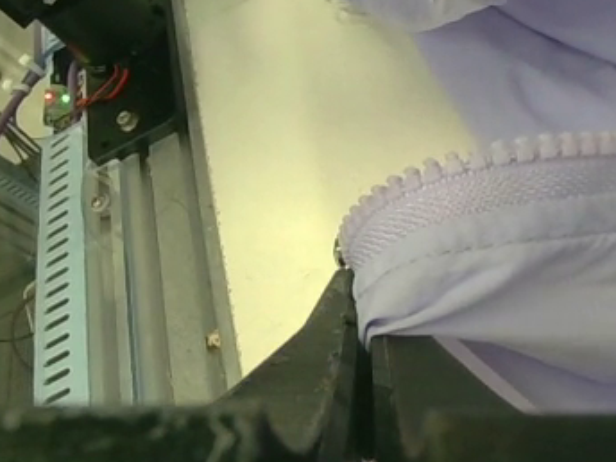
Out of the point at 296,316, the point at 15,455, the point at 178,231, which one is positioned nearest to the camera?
the point at 15,455

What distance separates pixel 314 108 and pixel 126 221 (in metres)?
0.132

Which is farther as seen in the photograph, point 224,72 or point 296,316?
point 224,72

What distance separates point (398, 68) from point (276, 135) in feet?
0.257

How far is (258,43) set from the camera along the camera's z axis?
446mm

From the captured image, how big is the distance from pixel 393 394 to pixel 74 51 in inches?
17.93

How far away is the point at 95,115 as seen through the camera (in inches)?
18.90

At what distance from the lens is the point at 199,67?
1.513 feet

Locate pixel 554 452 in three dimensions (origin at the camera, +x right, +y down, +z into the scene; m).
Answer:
(0.012, 0.011, 0.033)

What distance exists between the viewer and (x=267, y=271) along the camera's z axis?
0.357 meters

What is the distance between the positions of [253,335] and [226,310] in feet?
0.080

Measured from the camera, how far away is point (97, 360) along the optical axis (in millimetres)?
385

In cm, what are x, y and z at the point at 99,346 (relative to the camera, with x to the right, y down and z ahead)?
(-11.1, 6.2, 38.9)

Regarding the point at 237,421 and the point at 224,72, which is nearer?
the point at 237,421

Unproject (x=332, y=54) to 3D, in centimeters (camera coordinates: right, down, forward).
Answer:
(1.5, -10.5, 40.9)

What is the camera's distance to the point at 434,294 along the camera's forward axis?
0.112m

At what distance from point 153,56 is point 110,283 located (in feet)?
0.547

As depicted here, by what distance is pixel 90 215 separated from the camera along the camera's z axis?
0.443 m

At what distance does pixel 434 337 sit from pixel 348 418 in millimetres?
34

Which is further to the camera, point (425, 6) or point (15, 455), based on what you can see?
point (425, 6)

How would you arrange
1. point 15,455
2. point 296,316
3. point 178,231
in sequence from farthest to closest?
point 178,231, point 296,316, point 15,455

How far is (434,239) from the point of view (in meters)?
0.116

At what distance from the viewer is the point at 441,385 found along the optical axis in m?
0.085
